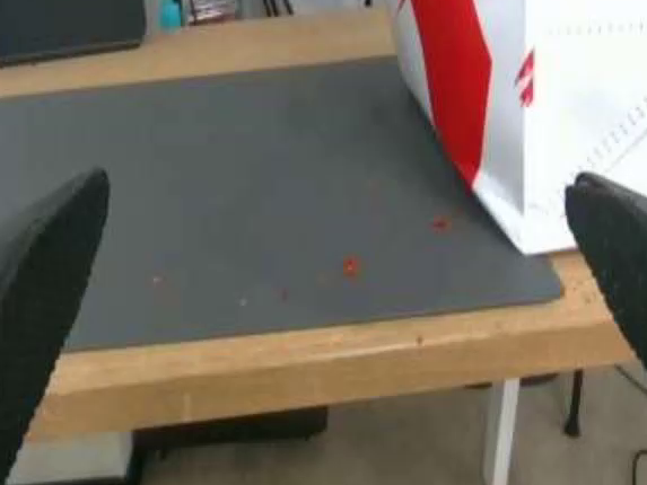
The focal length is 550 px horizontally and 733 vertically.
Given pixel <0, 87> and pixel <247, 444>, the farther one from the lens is pixel <247, 444>.
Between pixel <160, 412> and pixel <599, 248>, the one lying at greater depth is pixel <160, 412>.
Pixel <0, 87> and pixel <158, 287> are 47.1 centimetres apart.
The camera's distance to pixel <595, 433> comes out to 133.8 centimetres.
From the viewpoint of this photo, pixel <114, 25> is 72.8 centimetres away.
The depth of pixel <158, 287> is 30.3 centimetres.
